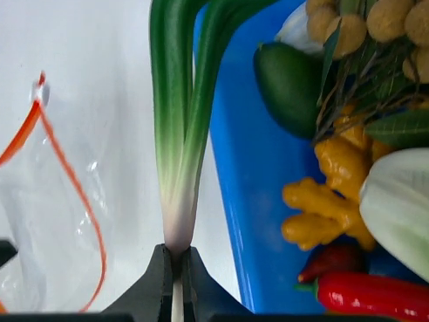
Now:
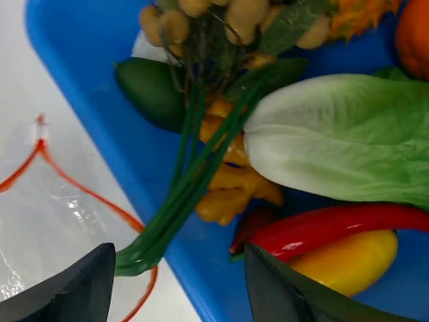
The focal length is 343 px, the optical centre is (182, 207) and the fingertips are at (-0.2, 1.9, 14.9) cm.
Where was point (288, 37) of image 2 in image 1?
out of view
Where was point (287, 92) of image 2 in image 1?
out of view
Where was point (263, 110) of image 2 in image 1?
[403, 163]
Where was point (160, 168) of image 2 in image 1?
[264, 174]
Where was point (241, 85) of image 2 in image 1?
[390, 123]
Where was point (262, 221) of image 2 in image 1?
[342, 262]
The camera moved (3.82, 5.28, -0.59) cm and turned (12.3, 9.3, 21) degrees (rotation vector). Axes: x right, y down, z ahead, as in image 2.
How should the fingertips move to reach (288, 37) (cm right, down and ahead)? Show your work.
Match in image 1: out of view, so can't triangulate
Estimated depth ≈ 23.8 cm
Right of the camera = (x - centre x) · depth / focal length = (288 - 182) · 23.8 / 343 = 7.4 cm
Down from the camera = (y - centre y) · depth / focal length = (37 - 207) · 23.8 / 343 = -11.8 cm
From the fingertips = (right, down, depth) - fingertips = (7.4, -11.8, 23.8) - (-0.2, 1.9, 14.9) = (7.6, -13.7, 8.9) cm
Would closing now pinch that exact spot? no
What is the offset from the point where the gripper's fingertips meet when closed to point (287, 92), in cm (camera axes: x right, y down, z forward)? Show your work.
Match in image 1: out of view, so can't triangulate
Estimated depth ≈ 26.3 cm
Right of the camera = (x - centre x) · depth / focal length = (287 - 182) · 26.3 / 343 = 8.1 cm
Down from the camera = (y - centre y) · depth / focal length = (92 - 207) · 26.3 / 343 = -8.8 cm
From the fingertips = (right, down, depth) - fingertips = (8.1, -8.8, 26.3) - (-0.2, 1.9, 14.9) = (8.3, -10.7, 11.4) cm
Would closing now pinch that exact spot? no
